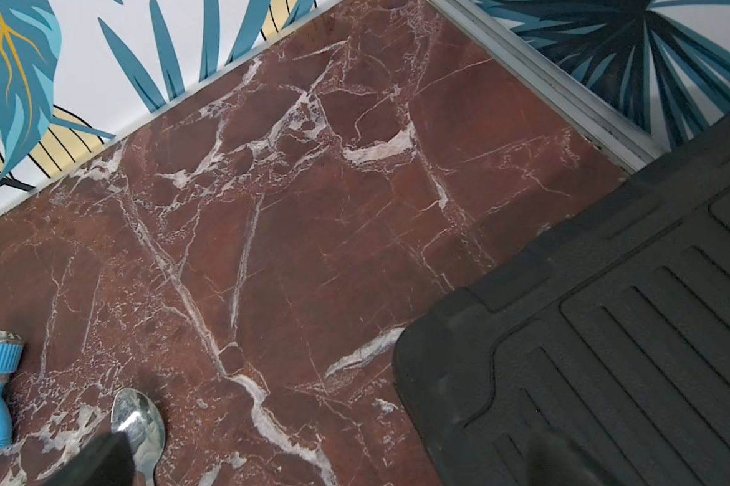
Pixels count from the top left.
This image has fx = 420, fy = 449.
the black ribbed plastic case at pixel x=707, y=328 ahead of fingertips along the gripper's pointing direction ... 80 mm
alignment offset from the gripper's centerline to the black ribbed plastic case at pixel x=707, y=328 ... right by 164 mm, down by 35 mm
